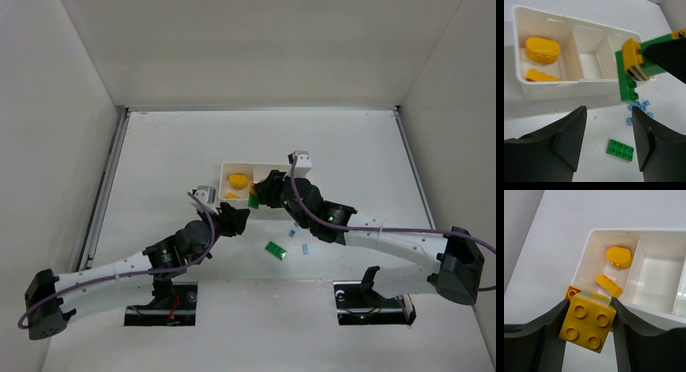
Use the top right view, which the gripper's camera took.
Is it the green flat plate at pixel 620,150 or the white three-compartment tray at pixel 571,90 that's farther from the camera? the green flat plate
check: width of the green flat plate at pixel 620,150 < 0.7 inches? Yes or no? no
